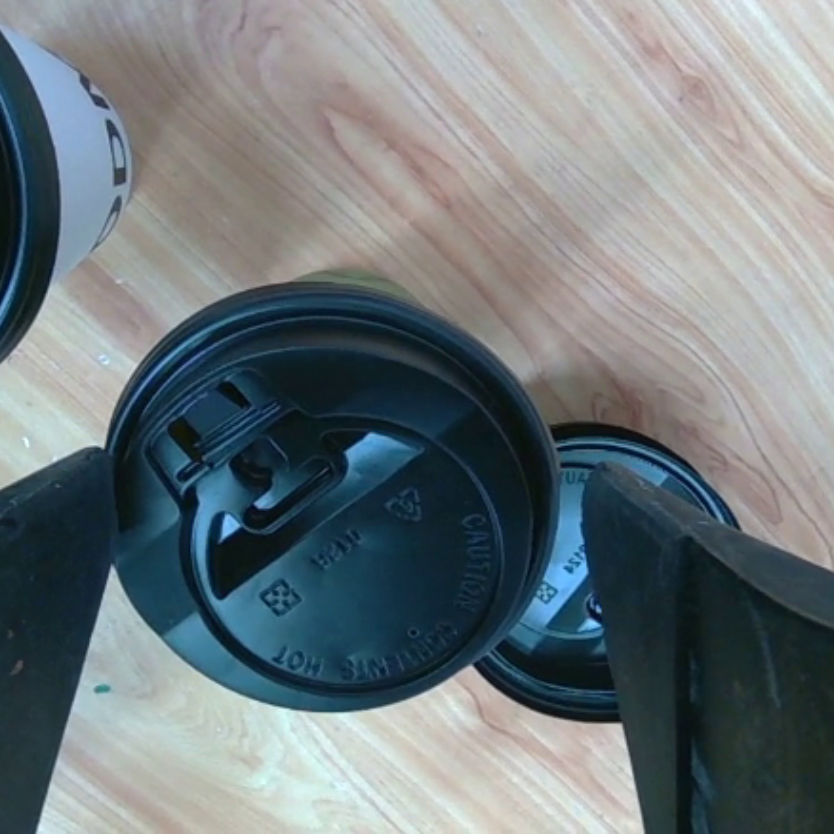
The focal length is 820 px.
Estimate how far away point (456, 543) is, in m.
0.15
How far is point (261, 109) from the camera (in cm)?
24.4
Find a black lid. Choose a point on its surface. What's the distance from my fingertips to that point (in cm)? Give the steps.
Where the fingertips would meet: at (347, 471), depth ~ 14.9 cm
Black lid: at (330, 442), depth ~ 14.4 cm
Ahead = object depth - fingertip depth = 14.4 - 14.9 = -0.5 cm
Right of the fingertips ~ -0.3 cm
Down from the fingertips ~ -0.6 cm
Total distance = sqrt(ahead**2 + right**2 + down**2) = sqrt((-0.5)**2 + (-0.3)**2 + (-0.6)**2) = 0.8 cm
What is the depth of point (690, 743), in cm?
9.5
